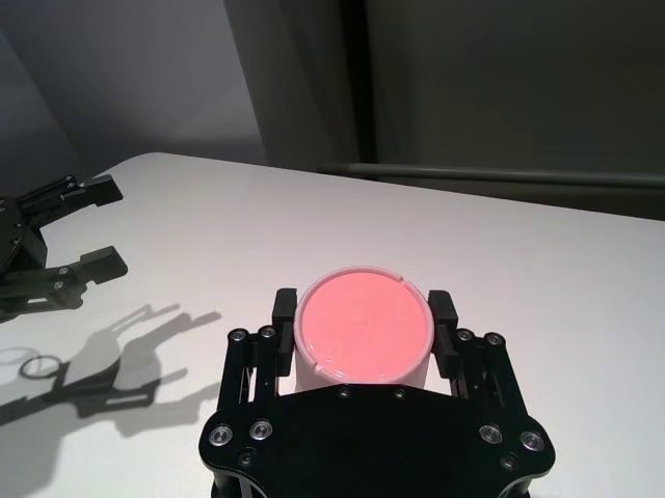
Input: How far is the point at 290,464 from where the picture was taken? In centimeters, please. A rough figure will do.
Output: 10 centimeters
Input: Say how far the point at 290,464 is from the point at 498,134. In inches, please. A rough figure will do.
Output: 35 inches
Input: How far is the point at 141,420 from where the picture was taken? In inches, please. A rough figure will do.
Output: 11 inches
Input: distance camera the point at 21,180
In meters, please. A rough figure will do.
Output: 0.85 meters
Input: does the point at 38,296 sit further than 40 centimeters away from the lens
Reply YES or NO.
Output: NO
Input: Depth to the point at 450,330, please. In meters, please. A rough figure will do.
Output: 0.16 meters
